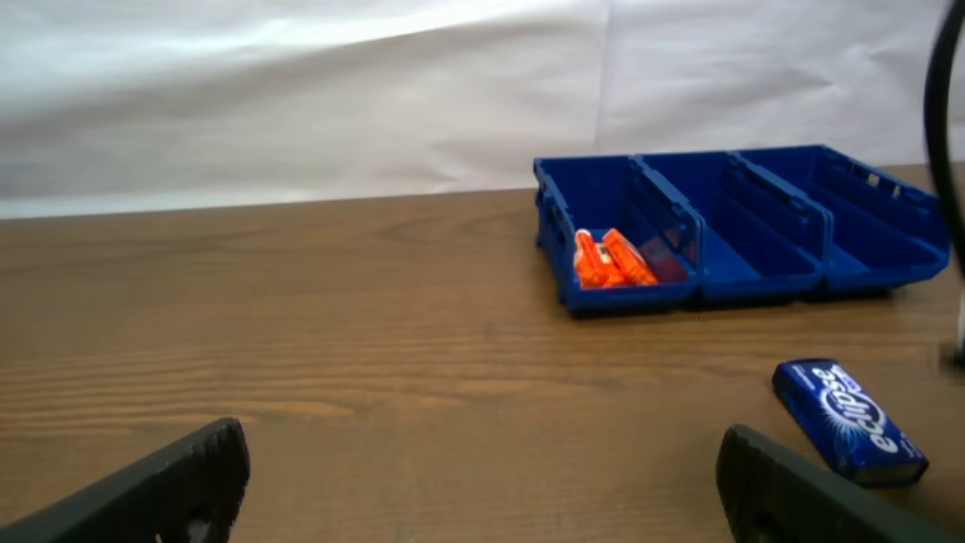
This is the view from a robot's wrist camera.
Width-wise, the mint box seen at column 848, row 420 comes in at 4 cm.
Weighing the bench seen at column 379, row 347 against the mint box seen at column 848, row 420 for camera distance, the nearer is the mint box.
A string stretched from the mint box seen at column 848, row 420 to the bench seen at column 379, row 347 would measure 30 cm.
